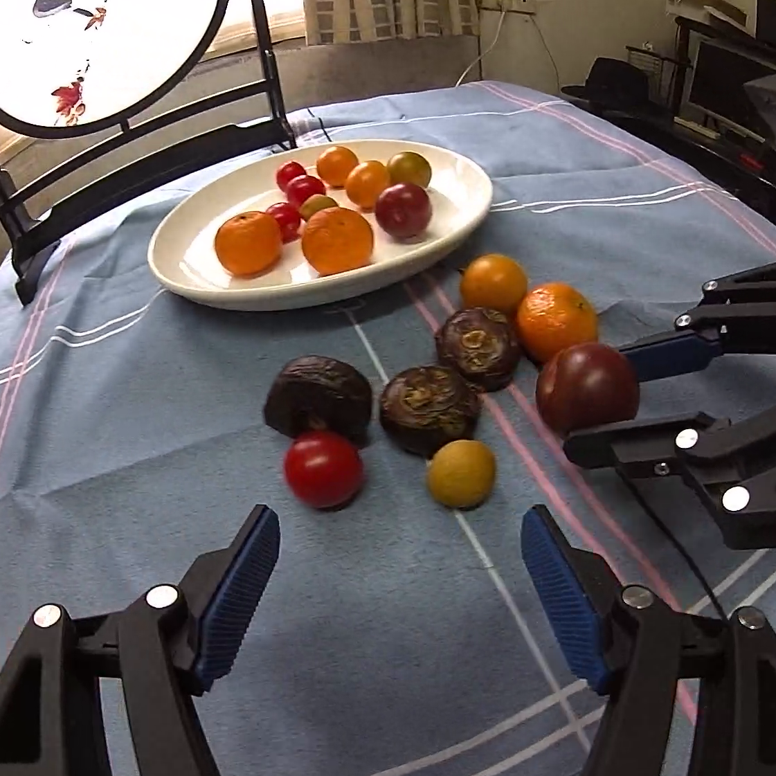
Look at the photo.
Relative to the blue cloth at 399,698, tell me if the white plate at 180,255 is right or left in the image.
Left

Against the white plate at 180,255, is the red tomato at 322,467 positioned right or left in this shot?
Right

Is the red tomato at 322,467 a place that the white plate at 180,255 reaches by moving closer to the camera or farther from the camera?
Closer

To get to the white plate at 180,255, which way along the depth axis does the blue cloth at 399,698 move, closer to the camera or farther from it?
Farther

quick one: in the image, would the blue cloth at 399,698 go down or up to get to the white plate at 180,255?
Up

